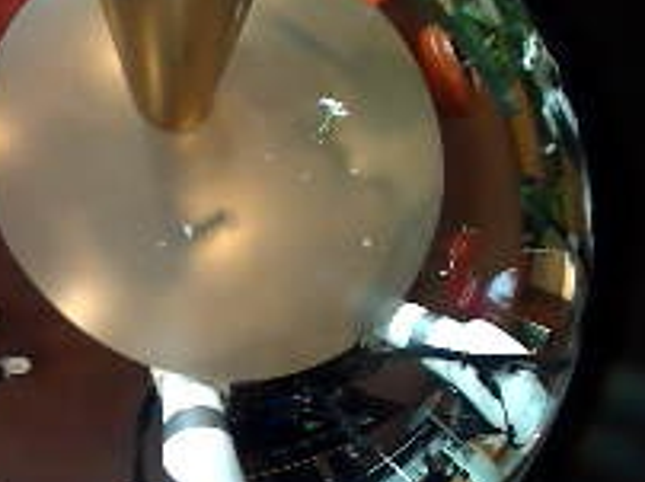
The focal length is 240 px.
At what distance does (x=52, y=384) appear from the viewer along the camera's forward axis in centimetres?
57.8

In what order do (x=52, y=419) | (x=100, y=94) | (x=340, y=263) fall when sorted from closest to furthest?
(x=100, y=94)
(x=340, y=263)
(x=52, y=419)

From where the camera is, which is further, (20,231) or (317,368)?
(317,368)

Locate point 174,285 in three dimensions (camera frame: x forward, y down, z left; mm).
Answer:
(265, 62, 182)

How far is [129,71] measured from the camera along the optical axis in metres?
0.125

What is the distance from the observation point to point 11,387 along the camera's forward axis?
15.28 inches

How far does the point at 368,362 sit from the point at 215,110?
2.021 feet

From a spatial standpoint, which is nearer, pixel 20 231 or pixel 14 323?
pixel 20 231

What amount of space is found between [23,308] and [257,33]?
1455 millimetres

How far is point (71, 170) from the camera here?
0.547 feet

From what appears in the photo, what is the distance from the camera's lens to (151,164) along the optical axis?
0.232 metres

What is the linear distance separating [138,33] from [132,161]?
0.188m

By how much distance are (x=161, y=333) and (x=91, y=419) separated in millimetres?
1429

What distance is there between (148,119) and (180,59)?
0.456 feet

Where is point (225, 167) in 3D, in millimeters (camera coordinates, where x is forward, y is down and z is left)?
(291, -98, 118)

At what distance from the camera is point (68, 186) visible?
0.166m

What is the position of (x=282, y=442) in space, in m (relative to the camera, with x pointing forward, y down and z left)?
(0.418, 0.399, 0.023)

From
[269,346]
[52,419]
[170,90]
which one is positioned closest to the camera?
[170,90]

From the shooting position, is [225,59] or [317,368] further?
[317,368]

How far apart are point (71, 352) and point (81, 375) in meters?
0.152

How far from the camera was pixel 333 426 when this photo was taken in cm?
45.5

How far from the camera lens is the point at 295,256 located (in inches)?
14.46

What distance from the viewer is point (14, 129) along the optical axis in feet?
0.337
